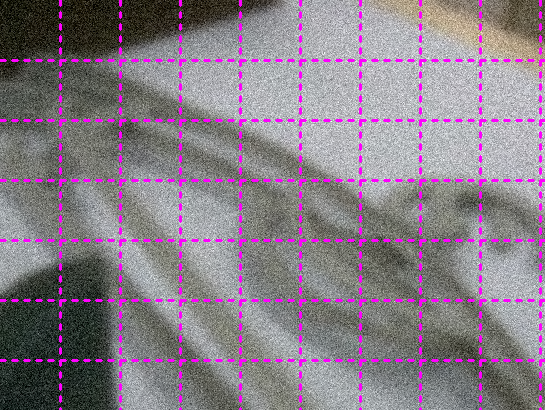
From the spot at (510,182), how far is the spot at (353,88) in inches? 4.9 inches
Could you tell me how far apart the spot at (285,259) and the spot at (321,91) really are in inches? 6.4 inches
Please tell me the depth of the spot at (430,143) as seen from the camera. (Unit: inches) 15.4 inches
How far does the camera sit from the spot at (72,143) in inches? 12.9 inches
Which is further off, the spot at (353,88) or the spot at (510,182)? the spot at (353,88)
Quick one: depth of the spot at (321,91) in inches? 17.2 inches
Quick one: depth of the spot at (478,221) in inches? 13.2 inches
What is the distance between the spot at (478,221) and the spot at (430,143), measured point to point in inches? 2.8 inches
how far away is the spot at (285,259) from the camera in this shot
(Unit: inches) 12.0 inches
